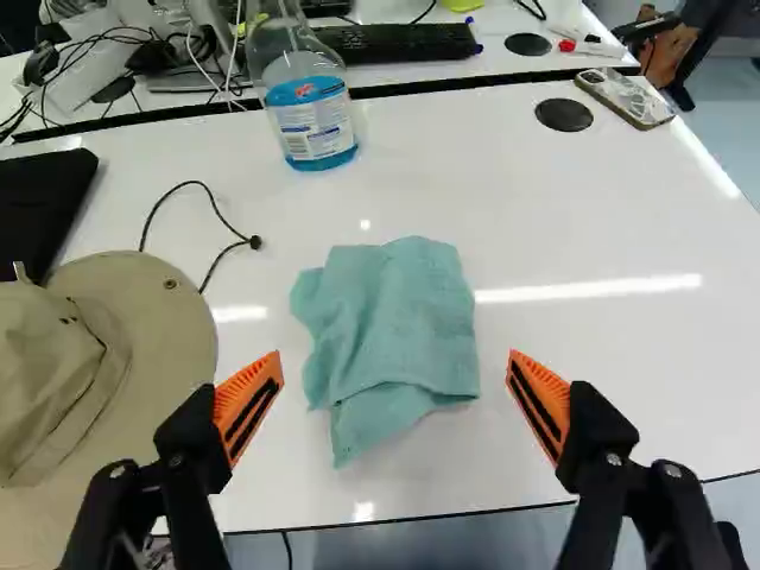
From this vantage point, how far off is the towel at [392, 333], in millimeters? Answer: 250 millimeters
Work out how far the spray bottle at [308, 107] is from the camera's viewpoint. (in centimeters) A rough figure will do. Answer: 34 centimeters
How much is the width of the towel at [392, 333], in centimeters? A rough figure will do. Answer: 17 centimeters
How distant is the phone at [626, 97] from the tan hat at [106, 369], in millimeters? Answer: 791 millimeters
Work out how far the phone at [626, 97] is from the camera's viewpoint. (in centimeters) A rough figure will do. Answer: 46 centimeters
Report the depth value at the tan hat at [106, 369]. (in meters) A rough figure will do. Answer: 0.26 meters
